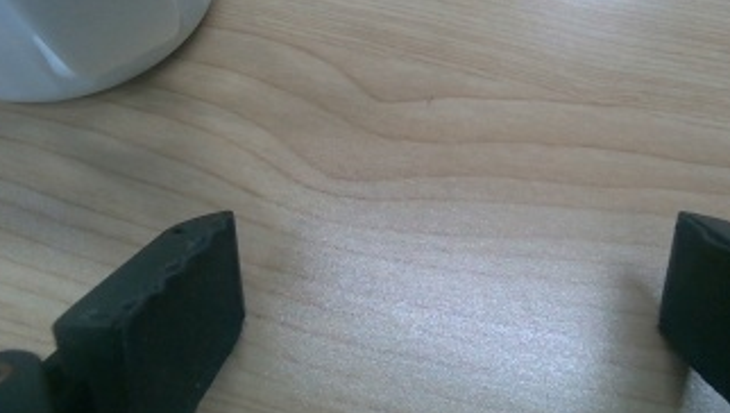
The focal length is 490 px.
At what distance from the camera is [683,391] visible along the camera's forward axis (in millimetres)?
92

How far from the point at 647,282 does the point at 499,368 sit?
38 mm

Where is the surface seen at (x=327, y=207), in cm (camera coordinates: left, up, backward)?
(0.8, 0.0, -11.5)

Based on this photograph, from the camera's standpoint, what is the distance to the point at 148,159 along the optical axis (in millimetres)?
124

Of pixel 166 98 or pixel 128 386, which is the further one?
pixel 166 98

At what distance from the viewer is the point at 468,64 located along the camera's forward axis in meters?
0.131

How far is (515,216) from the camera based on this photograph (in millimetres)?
111

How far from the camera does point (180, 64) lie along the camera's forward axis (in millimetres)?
137

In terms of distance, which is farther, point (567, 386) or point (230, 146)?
point (230, 146)

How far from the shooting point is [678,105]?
4.77 inches

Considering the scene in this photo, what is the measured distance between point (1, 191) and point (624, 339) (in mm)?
144

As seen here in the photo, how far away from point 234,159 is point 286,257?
0.029 m

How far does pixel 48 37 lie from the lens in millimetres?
109

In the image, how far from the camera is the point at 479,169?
0.117 m

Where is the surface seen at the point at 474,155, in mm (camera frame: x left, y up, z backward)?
(-27, 12, -119)

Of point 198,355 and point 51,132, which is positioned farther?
point 51,132

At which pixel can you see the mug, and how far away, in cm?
[69,5], 10.5 cm

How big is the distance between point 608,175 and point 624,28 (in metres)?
0.050
